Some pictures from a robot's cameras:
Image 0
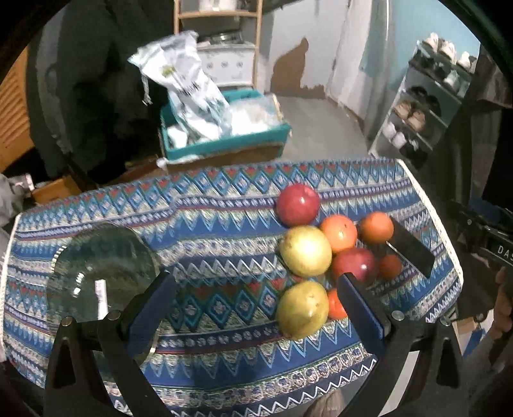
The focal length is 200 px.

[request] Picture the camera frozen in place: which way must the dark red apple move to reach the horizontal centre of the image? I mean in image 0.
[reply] left
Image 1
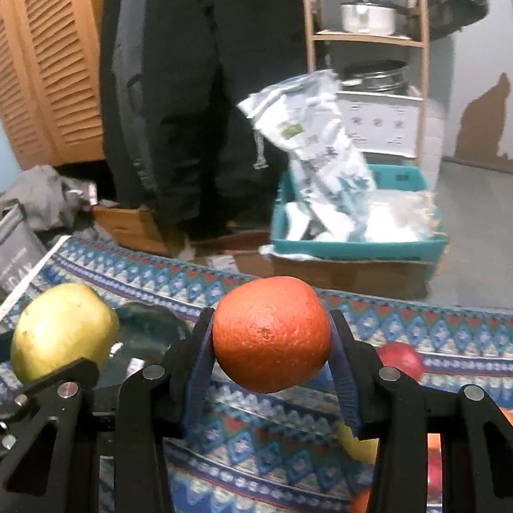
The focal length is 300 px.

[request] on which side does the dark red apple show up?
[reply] right
